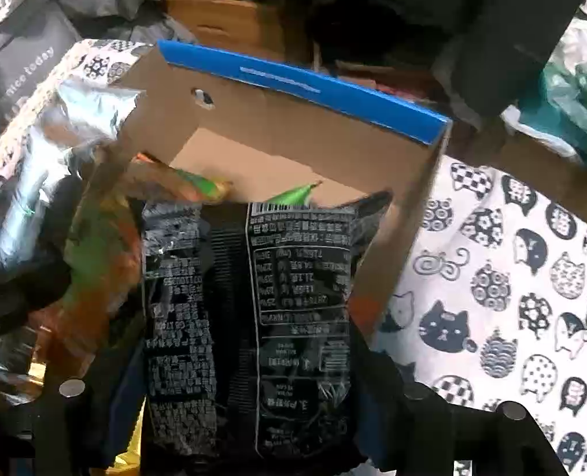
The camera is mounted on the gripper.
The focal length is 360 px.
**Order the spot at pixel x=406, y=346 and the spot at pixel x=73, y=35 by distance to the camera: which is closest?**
Between the spot at pixel x=73, y=35 and the spot at pixel x=406, y=346, the nearer to the camera turns out to be the spot at pixel x=406, y=346.

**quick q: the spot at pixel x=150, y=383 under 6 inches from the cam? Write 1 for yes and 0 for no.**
1

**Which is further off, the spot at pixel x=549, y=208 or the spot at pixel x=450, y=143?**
Between the spot at pixel x=450, y=143 and the spot at pixel x=549, y=208, the one that lies farther from the camera is the spot at pixel x=450, y=143.

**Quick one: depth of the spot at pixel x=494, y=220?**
From the lens, the spot at pixel x=494, y=220 is about 9.8 inches away.

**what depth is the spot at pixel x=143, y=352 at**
The spot at pixel x=143, y=352 sits 3.5 inches from the camera.

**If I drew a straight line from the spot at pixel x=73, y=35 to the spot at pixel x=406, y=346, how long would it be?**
The distance from the spot at pixel x=73, y=35 to the spot at pixel x=406, y=346 is 23.3 inches.

